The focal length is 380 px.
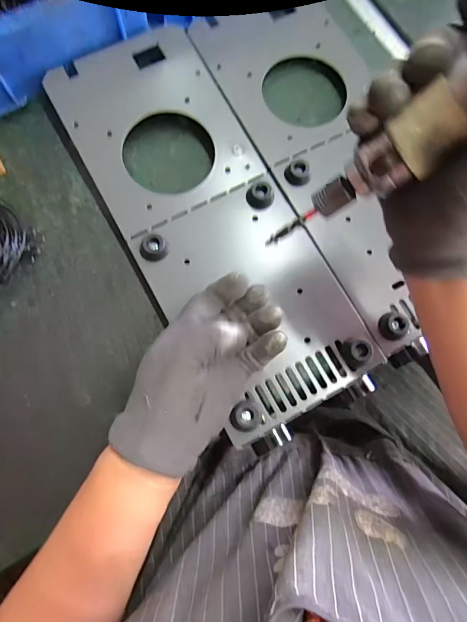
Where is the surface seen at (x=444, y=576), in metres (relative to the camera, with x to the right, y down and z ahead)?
(0.130, 0.164, 0.236)

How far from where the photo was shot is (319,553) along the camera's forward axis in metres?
0.22

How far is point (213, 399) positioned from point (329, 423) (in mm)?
274

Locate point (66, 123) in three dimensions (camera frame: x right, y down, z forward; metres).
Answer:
(-0.156, -0.176, 0.358)

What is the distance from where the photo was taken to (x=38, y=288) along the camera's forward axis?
34.6cm

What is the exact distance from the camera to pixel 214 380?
0.27m

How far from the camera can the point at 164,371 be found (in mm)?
232

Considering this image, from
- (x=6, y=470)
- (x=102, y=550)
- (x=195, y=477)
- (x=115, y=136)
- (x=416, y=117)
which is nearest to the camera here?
(x=416, y=117)

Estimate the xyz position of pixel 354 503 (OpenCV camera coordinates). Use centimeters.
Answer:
(9.6, 15.4, 30.6)

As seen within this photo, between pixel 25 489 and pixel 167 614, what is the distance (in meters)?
0.15

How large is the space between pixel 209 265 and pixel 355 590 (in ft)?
0.82

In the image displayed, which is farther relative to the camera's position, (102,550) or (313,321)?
(313,321)

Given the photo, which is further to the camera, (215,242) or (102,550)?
(215,242)

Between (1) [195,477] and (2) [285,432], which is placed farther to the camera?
(1) [195,477]

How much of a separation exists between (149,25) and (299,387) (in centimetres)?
38.9

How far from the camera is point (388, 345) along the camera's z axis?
0.33 m

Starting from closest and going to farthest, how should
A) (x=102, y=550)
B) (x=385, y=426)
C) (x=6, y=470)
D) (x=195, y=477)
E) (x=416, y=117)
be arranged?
(x=416, y=117), (x=102, y=550), (x=6, y=470), (x=195, y=477), (x=385, y=426)

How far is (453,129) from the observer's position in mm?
174

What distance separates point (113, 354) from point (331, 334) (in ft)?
0.63

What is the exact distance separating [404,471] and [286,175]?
305 mm

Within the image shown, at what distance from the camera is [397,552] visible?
0.26 metres

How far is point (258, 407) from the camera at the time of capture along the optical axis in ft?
1.04

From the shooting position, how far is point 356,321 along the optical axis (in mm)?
341
